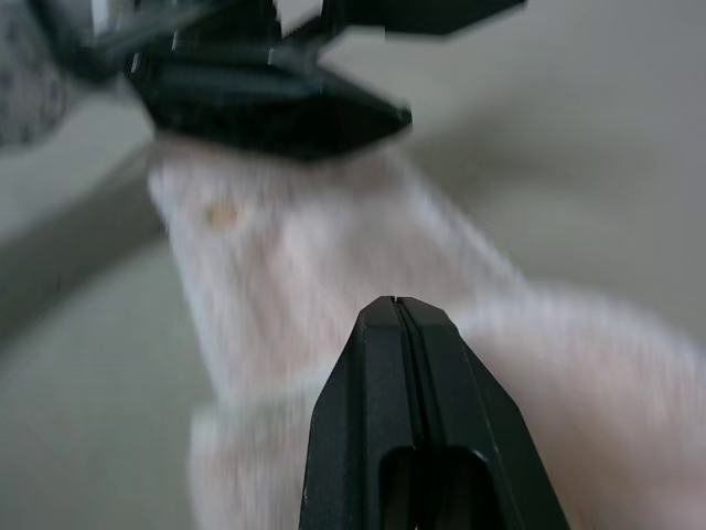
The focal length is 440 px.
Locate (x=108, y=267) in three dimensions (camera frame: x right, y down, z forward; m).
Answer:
(-0.109, 0.002, 0.197)

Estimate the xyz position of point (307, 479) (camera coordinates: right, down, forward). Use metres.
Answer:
(-0.005, 0.028, 0.057)

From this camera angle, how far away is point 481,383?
0.067 m

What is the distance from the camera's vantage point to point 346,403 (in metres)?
0.064

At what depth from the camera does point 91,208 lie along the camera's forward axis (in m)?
0.225

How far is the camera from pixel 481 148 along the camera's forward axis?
0.646 ft

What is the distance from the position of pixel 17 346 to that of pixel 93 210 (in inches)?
2.94

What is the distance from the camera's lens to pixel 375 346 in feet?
0.229

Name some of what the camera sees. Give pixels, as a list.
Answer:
- towel (298,253)

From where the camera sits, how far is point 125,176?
231mm

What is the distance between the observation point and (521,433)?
61 mm

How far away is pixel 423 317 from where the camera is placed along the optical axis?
78mm
